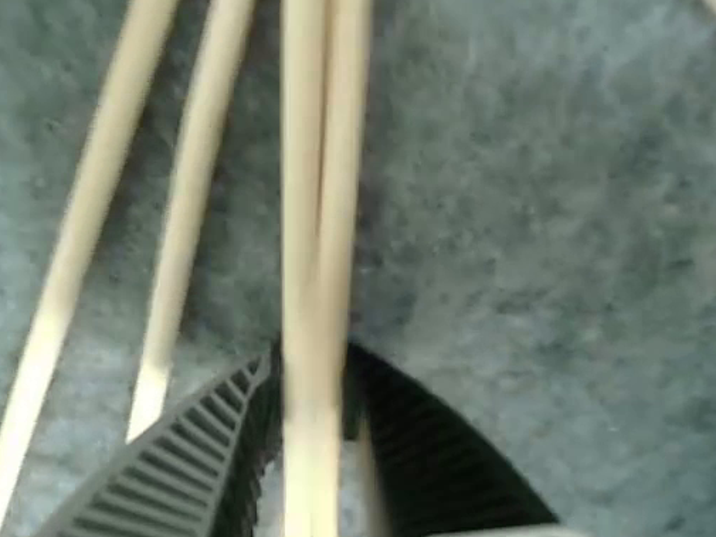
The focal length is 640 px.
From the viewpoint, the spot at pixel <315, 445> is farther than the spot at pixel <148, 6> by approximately 0.9 inches.
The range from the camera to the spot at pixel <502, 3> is 4.1 inches.
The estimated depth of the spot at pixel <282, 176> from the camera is 4.7 inches.
